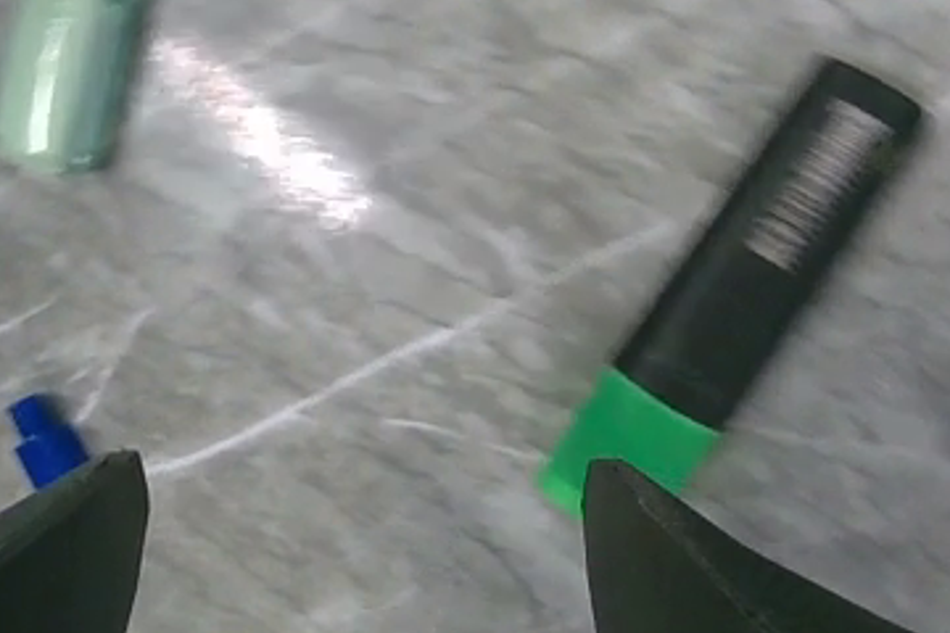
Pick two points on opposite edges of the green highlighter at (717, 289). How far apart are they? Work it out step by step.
Physical span ~ 2.4 cm
Edge pixels: (682, 265), (784, 335)
Span in the image = sqrt((784 - 682)**2 + (335 - 265)**2) = 124 px
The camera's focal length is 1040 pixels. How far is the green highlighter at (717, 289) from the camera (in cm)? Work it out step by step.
Depth = focal length * physical span / span in the image = 1040 * 2.4 / 124 = 20.1 cm
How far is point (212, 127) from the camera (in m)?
0.241
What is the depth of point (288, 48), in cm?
23.2
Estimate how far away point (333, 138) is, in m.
0.234
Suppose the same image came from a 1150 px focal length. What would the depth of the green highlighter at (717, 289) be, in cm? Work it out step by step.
Depth = focal length * physical span / span in the image = 1150 * 2.4 / 124 = 22.3 cm
